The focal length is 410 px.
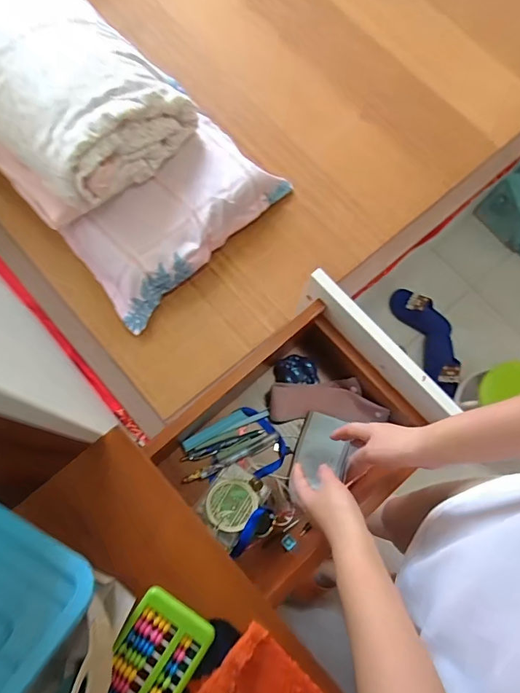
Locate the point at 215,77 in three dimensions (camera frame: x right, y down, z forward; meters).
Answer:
(-0.128, -0.721, 1.215)

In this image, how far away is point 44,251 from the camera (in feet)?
3.037

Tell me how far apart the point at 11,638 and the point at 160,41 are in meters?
1.451

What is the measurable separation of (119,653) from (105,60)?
0.977 meters

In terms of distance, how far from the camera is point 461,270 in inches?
65.03

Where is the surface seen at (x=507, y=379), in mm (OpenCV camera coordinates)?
(742, 109, 1279)

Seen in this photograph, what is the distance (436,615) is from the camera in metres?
0.371

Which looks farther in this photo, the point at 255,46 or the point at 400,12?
the point at 400,12

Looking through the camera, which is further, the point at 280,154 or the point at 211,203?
the point at 280,154

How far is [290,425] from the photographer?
69.2cm

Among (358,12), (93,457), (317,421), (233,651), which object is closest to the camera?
(233,651)

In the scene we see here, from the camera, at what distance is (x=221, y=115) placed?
1.142 meters

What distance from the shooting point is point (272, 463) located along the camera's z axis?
2.190ft

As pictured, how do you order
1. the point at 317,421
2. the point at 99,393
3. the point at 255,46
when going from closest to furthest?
1. the point at 317,421
2. the point at 99,393
3. the point at 255,46

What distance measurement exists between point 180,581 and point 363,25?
153.3 cm

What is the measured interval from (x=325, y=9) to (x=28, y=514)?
5.033ft

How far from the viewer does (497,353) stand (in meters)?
1.707

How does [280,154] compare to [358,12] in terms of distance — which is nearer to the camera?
[280,154]

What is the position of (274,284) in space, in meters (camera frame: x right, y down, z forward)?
(0.029, -0.134, 0.959)

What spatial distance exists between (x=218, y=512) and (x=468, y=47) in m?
1.449

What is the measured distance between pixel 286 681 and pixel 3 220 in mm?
1061

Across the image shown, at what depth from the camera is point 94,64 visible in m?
0.806

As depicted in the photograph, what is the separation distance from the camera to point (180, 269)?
895 millimetres
